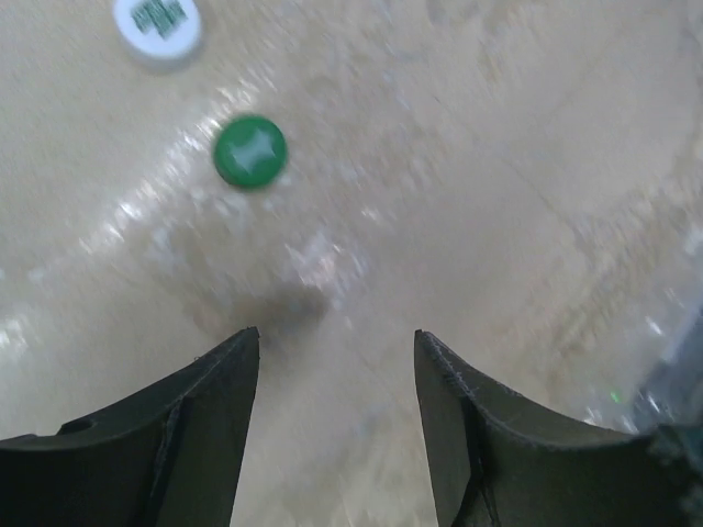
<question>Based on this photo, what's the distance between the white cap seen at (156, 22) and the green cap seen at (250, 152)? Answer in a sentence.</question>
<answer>The segment joining the white cap seen at (156, 22) and the green cap seen at (250, 152) has a length of 55mm.</answer>
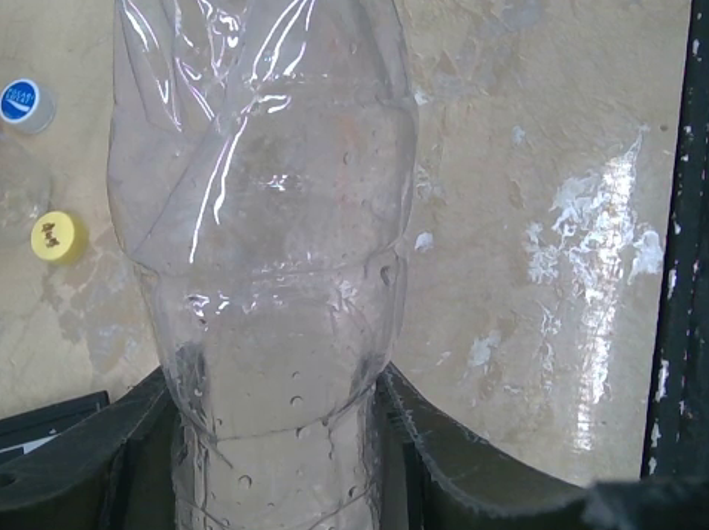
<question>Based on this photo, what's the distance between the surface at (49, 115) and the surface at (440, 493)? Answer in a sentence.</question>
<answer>The segment joining the surface at (49, 115) and the surface at (440, 493) has a length of 359mm.</answer>
